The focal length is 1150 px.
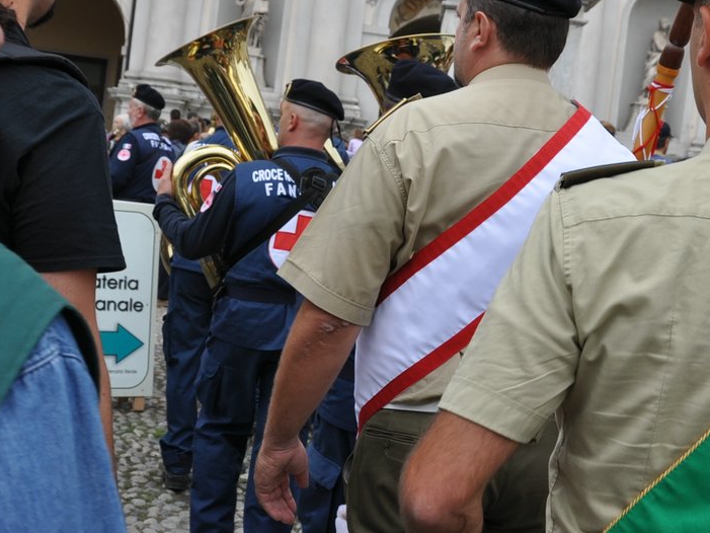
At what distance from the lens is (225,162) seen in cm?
626

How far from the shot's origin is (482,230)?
285cm

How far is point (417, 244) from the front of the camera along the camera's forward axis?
9.55 feet

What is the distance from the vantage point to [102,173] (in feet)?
7.58

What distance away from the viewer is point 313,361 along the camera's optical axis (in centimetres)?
296

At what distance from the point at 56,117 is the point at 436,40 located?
3.51m

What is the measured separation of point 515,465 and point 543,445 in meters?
0.12

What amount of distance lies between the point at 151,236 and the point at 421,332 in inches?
186

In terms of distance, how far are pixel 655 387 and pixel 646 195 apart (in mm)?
281

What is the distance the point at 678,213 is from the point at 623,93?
2329cm

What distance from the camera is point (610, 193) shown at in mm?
1689

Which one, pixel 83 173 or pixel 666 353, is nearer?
pixel 666 353

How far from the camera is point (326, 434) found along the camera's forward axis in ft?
13.2

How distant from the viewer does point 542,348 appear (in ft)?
5.44

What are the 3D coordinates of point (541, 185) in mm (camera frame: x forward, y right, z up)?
(2868, 472, 204)

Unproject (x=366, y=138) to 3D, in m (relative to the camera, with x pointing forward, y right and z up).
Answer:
(3.17, 0.03, 0.36)

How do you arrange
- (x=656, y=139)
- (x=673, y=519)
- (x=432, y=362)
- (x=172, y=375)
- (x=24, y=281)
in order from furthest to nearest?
(x=172, y=375)
(x=656, y=139)
(x=432, y=362)
(x=673, y=519)
(x=24, y=281)

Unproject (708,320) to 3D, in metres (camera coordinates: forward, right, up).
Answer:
(1.60, 0.50, -0.08)

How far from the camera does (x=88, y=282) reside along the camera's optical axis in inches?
89.9

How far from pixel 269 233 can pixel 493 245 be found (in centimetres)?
259

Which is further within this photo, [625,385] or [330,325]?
[330,325]

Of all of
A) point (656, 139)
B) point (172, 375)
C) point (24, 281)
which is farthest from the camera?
point (172, 375)

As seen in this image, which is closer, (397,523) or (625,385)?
(625,385)
